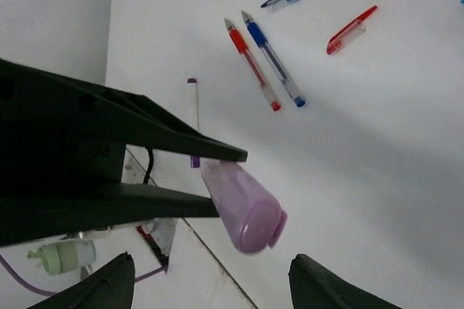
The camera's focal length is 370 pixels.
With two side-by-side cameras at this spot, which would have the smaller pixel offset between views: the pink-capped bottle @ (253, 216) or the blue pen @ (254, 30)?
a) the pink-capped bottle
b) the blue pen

b) the blue pen

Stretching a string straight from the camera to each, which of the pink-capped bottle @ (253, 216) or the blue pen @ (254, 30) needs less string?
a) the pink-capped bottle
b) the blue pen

a) the pink-capped bottle

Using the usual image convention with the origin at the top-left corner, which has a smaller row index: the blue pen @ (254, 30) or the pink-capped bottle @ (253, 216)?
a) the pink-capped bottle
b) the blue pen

b) the blue pen

